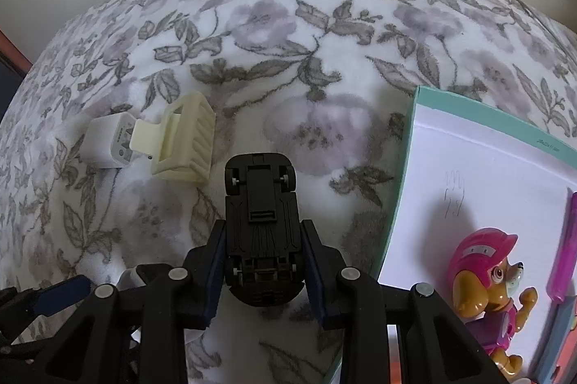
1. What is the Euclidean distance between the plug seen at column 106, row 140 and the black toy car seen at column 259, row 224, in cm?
approx. 13.3cm
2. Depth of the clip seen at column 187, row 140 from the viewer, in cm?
approx. 13.5cm
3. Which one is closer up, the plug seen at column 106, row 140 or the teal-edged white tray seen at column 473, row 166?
the teal-edged white tray
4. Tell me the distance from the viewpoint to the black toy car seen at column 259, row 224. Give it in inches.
approx. 4.2in
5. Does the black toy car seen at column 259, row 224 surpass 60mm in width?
no
